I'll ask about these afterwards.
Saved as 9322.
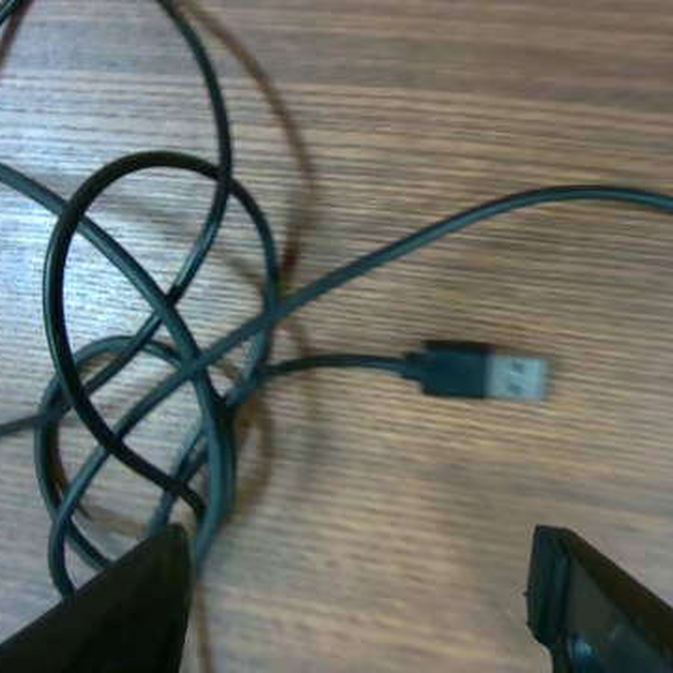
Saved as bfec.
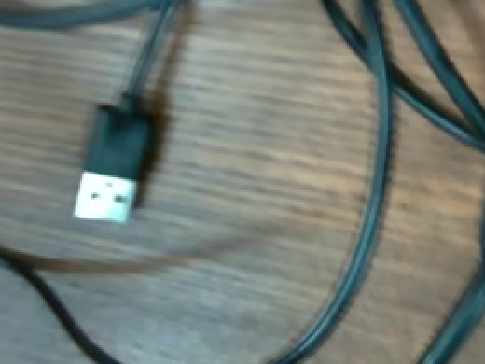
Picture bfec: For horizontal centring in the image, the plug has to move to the right.
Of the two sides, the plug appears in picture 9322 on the right.
